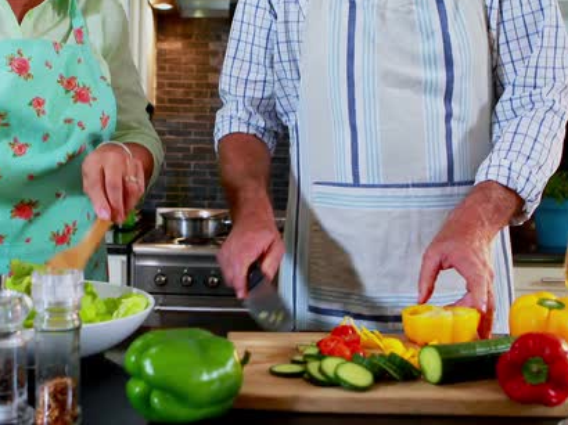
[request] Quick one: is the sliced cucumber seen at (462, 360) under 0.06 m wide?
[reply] Yes
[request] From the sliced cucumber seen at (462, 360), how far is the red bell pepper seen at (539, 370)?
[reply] 0.08 m
